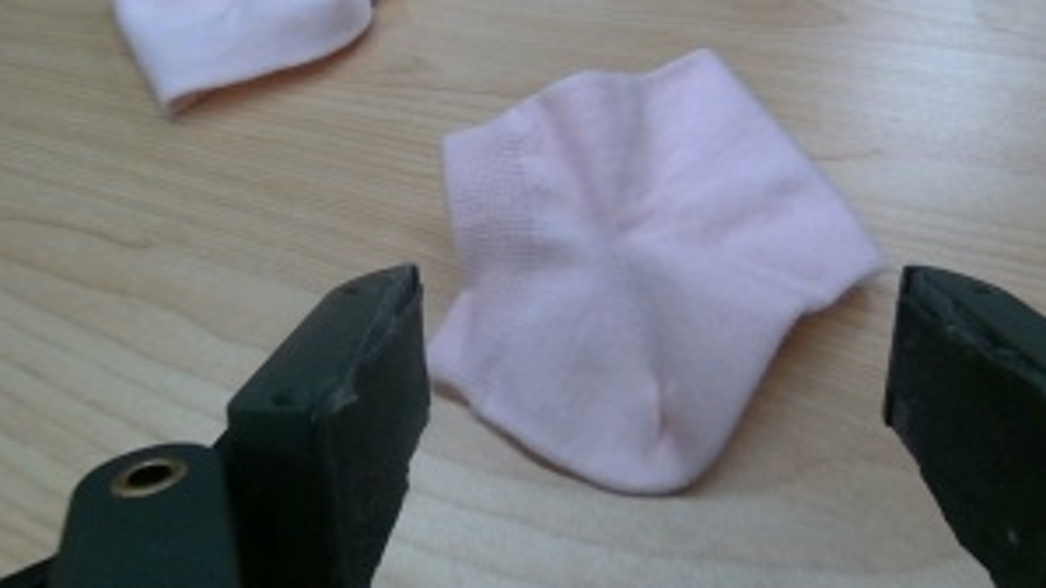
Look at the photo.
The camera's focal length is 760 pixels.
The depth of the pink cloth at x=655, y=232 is 17.4 centimetres.
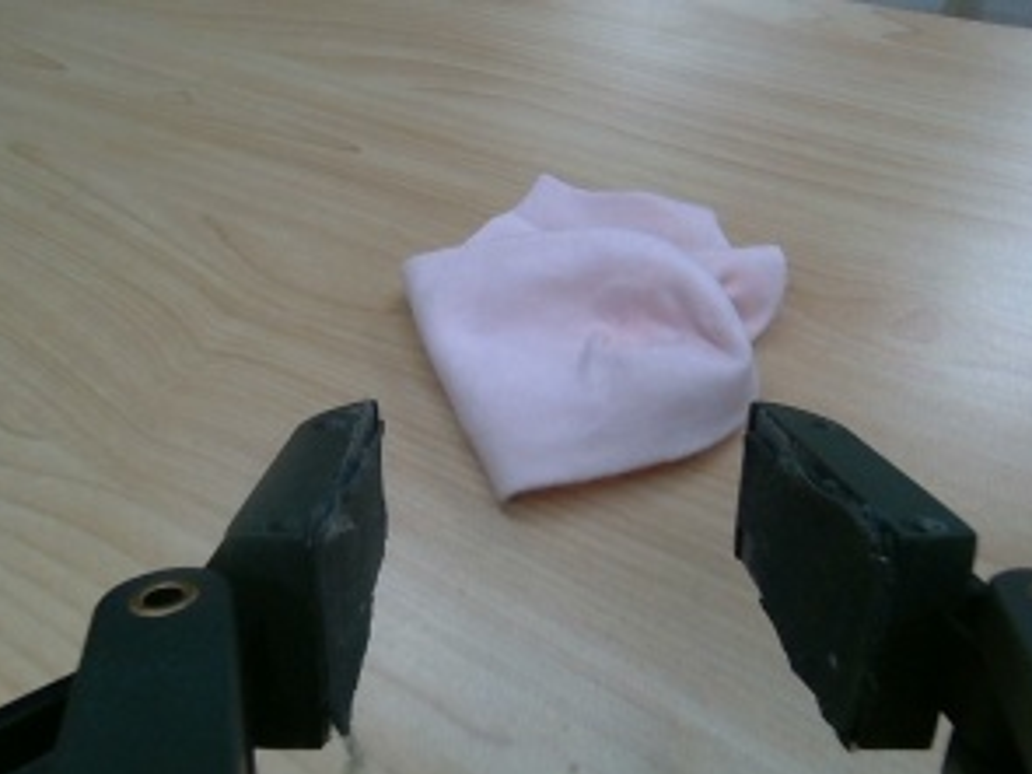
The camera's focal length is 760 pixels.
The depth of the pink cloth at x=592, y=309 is 20.2 centimetres.
